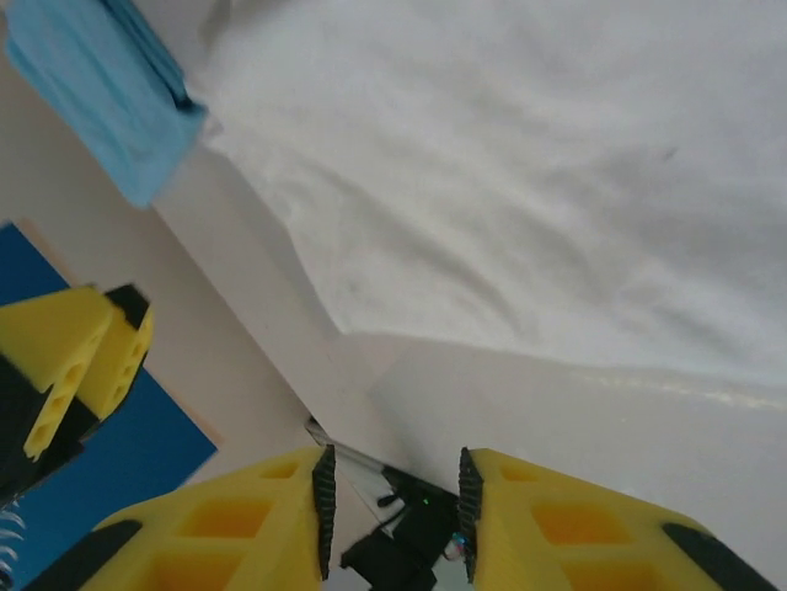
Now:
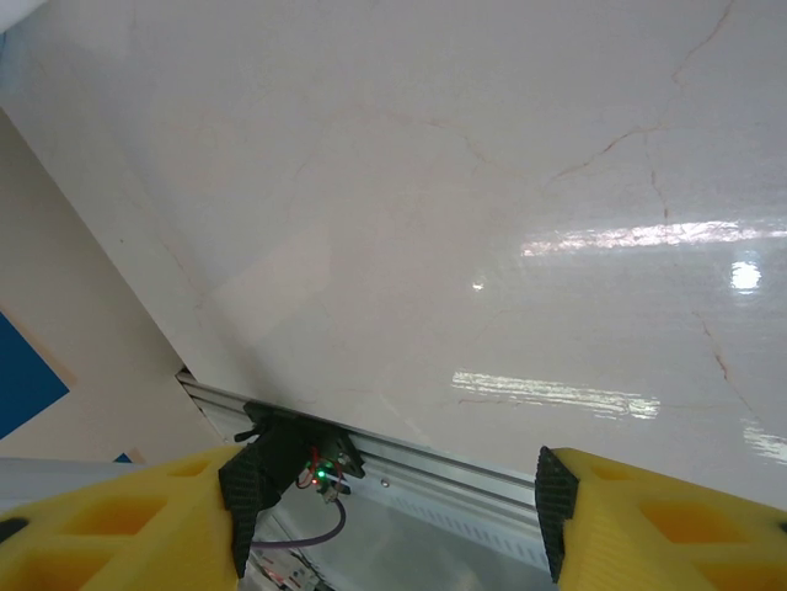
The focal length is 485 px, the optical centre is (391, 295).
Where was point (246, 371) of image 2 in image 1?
[388, 446]
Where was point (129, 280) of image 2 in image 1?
[267, 351]
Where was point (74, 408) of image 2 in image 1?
[223, 465]
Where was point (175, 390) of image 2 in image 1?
[305, 439]
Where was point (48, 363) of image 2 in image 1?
[200, 427]
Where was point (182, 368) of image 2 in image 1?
[310, 419]
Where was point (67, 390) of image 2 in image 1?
[215, 449]
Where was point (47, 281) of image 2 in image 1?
[194, 352]
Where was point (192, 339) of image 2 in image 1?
[330, 408]
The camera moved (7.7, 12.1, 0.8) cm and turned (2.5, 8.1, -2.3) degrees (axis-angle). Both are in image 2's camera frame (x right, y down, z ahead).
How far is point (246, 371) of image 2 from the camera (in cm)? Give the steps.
In image 1: (388, 446)
Lens distortion: small
Without the rotation = (388, 446) rotated by (-2.5, -8.1, 2.3) degrees = (312, 470)
Parallax in y = 470 - 371 = 99 px
Pixels from centre = 470 - 295 = 175 px
Depth = (focal length · move down - pixels from centre · move ahead) / parallax = (485 · 12.1 - 175 · 0.8) / 99 = (5868.5 - 140) / 99 = 5728.5 / 99 = 57.9 cm
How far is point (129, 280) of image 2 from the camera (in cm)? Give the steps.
In image 1: (267, 351)
Lens distortion: small
Without the rotation = (267, 351) rotated by (-2.5, -8.1, 2.3) degrees = (187, 369)
Parallax in y = 369 - 280 = 89 px
Pixels from centre = 369 - 295 = 74 px
Depth = (focal length · move down - pixels from centre · move ahead) / parallax = (485 · 12.1 - 74 · 0.8) / 89 = (5868.5 - 59.2) / 89 = 5809.3 / 89 = 65.3 cm
